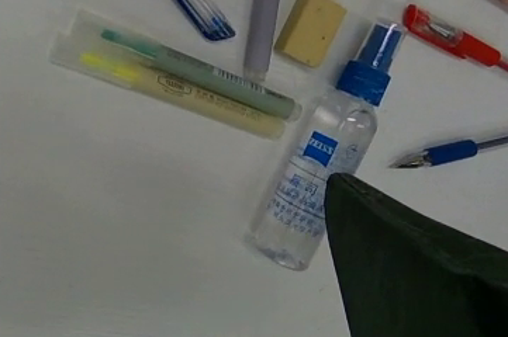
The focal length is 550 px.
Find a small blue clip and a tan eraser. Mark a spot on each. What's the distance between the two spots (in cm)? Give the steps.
Small blue clip: at (193, 2), depth ≈ 25.1 cm
Tan eraser: at (311, 28), depth ≈ 26.0 cm
Difference across the image ≈ 5.7 cm
Depth difference = 26.0 - 25.1 = 0.9 cm
Distance = sqrt(difference across the image^2 + depth difference^2) = sqrt(5.7^2 + 0.9^2) = 5.8 cm
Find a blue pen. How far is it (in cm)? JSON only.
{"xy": [491, 142], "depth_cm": 31.8}
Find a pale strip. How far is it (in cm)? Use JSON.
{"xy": [175, 82], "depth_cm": 25.5}
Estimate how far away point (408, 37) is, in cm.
28.9
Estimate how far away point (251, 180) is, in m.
0.284
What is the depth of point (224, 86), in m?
0.260
